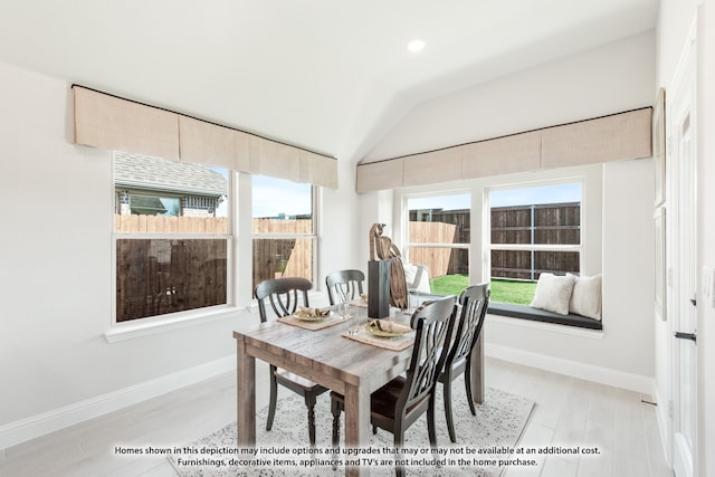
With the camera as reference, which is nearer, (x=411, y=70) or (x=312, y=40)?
(x=312, y=40)

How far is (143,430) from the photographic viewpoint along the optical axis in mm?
2240

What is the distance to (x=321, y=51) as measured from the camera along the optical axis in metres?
2.97

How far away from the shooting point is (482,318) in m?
2.30

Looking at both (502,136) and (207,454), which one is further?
(502,136)

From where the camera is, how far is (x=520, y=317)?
11.2ft

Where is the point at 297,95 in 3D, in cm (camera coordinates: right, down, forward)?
(-59, -141, 329)

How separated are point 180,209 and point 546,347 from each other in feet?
12.1

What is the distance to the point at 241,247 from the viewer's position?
338 centimetres

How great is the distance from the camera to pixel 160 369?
277cm

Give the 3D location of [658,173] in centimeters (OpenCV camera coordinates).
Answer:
(214, -46, 237)

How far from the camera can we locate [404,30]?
278 cm

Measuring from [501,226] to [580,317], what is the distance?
1254 millimetres

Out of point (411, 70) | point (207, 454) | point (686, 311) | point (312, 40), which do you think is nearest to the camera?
point (686, 311)

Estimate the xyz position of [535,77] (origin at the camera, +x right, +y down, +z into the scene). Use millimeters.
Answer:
(1769, -1597, 3311)

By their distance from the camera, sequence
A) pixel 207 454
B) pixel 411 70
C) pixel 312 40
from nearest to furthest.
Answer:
pixel 207 454
pixel 312 40
pixel 411 70

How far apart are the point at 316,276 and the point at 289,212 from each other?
876 mm

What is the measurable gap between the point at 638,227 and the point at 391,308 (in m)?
2.19

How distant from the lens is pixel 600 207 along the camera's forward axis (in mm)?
3277

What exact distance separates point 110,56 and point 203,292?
6.57ft

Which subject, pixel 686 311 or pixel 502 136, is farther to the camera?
pixel 502 136

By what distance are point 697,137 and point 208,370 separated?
358cm

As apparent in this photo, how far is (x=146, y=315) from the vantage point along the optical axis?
283 centimetres
